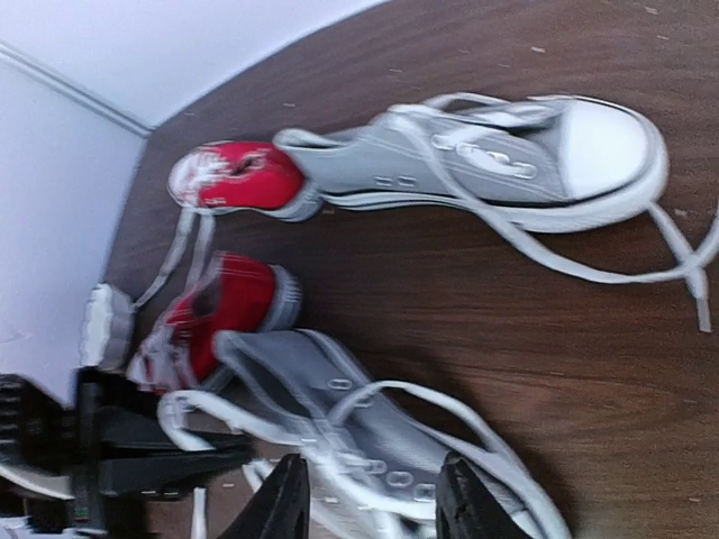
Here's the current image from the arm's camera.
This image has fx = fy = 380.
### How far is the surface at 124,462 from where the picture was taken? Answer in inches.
The camera is 5.8 inches from the surface at 124,462.

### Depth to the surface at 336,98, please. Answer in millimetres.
It's about 367 millimetres away.

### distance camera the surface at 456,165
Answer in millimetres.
205 millimetres.

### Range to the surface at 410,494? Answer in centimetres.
16.6 centimetres or so.

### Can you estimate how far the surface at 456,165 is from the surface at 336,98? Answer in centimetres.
Just about 21.6 centimetres.

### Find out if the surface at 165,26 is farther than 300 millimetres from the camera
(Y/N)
Y

